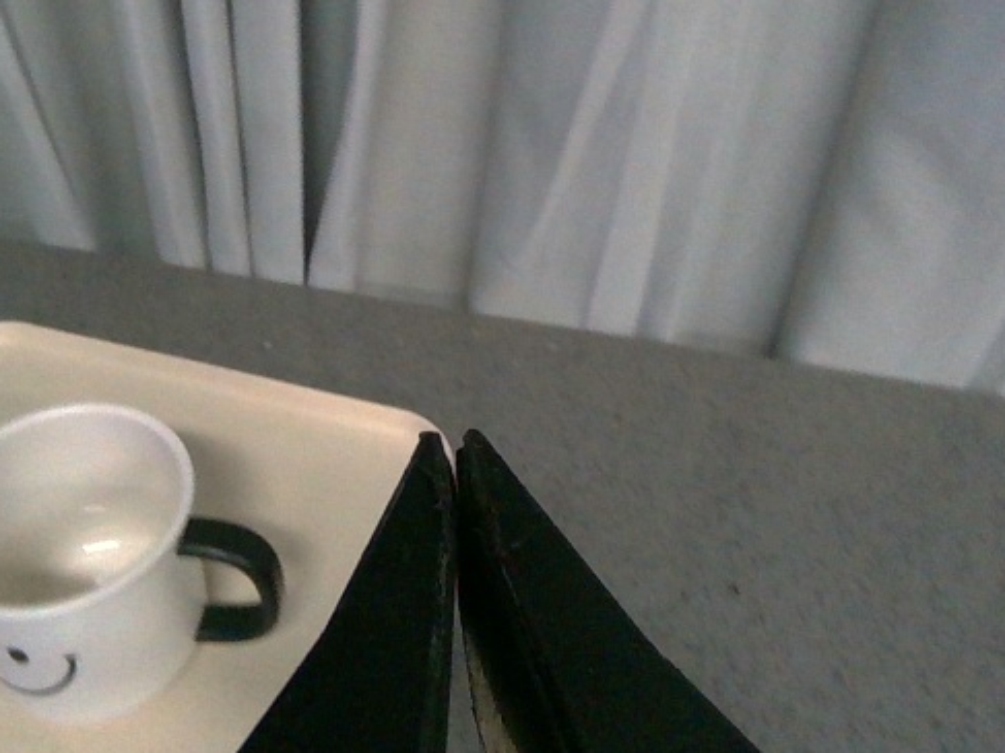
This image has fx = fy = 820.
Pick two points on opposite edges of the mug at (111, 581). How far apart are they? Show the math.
True span: about 12.0 cm
Opposite edges: (2, 428), (177, 673)
Apparent span = sqrt((177 - 2)^2 + (673 - 428)^2) = 301 px
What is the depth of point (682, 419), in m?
0.464
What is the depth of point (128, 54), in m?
0.494
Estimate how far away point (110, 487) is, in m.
0.356
